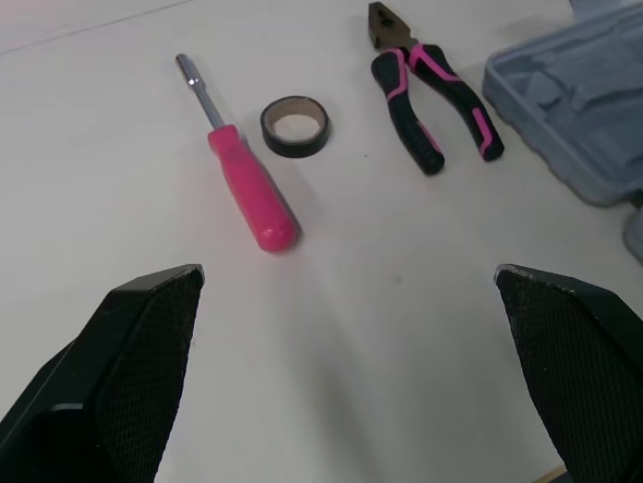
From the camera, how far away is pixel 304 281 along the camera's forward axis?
0.218 m

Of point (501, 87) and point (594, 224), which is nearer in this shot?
point (594, 224)

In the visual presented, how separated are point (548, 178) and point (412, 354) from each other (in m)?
0.134

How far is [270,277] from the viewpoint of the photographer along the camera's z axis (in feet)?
0.718

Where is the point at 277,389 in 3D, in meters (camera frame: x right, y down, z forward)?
(-0.020, 0.067, 0.191)

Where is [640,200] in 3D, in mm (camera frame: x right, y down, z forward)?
(169, -22, 227)

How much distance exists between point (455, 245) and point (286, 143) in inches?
4.46

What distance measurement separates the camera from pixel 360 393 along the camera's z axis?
191mm

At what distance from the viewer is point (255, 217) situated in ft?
0.724

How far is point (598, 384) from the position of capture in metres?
0.068

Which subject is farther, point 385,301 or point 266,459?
point 385,301

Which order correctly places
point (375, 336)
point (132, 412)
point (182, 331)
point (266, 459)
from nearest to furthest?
point (132, 412) < point (182, 331) < point (266, 459) < point (375, 336)

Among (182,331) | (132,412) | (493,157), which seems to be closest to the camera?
(132,412)

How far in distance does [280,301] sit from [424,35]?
0.760 feet

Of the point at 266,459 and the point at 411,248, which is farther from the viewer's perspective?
the point at 411,248

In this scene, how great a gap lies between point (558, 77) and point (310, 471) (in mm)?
276

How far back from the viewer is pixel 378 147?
0.262 metres

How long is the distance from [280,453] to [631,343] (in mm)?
151

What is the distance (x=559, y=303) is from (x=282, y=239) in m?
0.153

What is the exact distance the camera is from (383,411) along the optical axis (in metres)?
0.187

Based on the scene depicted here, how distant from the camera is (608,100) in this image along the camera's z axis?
0.879 feet

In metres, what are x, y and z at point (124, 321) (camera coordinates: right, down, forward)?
(-0.031, 0.013, 0.067)

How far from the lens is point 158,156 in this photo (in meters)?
0.261
